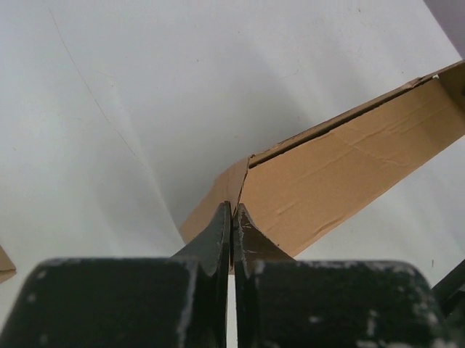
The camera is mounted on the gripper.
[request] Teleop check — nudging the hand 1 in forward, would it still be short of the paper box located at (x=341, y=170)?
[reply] Yes
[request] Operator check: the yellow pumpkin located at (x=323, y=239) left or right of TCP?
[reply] Not in this picture
